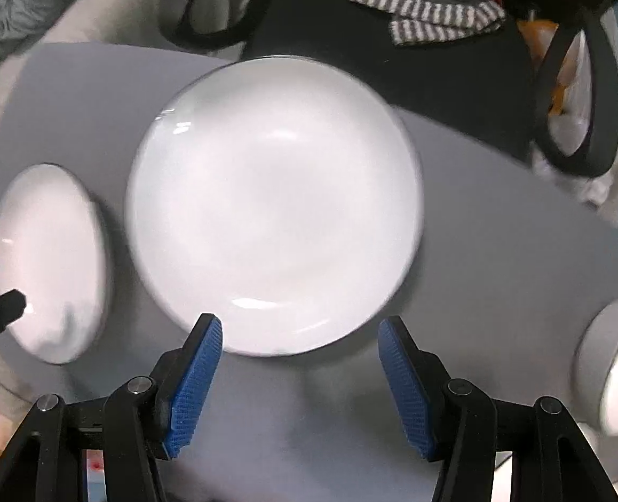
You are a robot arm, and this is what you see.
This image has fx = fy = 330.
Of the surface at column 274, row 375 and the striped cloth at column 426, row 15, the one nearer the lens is the surface at column 274, row 375.
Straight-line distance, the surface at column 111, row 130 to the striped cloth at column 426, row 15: 44 cm.
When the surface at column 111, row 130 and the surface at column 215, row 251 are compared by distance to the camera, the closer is the surface at column 215, row 251.
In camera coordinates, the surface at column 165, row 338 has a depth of 23 cm.
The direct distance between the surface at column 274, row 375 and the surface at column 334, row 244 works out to 11 cm.
